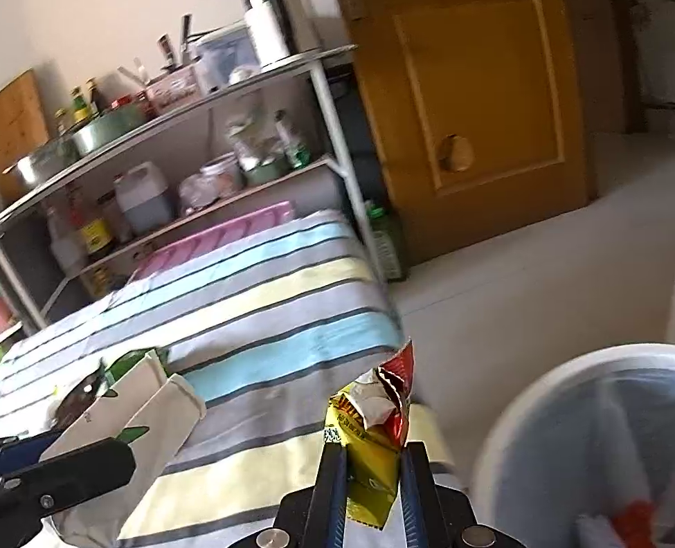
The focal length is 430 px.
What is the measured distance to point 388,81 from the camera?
44.11 inches

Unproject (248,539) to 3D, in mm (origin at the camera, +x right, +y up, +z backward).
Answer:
(-18, -50, -70)

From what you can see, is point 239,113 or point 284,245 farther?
point 239,113

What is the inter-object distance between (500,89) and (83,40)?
137.5cm

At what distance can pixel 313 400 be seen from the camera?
0.254 meters

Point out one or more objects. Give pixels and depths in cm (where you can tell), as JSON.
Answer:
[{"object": "wooden door", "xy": [475, 59], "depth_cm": 112.7}, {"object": "white trash bin", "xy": [648, 364], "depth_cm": 24.0}, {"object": "metal shelf rack", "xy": [167, 122]}]

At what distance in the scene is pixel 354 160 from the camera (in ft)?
4.204

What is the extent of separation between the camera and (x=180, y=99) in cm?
108.1

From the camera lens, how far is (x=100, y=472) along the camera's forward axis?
11.9cm

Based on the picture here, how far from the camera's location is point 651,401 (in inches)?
9.65

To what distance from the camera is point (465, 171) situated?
127.7cm

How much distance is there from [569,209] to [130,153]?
155.6cm

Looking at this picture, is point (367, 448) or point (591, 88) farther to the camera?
point (591, 88)

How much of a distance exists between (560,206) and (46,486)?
5.257ft

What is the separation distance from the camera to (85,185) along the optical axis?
4.104 ft

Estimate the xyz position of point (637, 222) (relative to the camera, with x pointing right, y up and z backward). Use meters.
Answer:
(1.057, 0.235, -1.253)

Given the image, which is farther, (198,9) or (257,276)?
(198,9)

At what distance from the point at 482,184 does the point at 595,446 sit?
114.6 cm
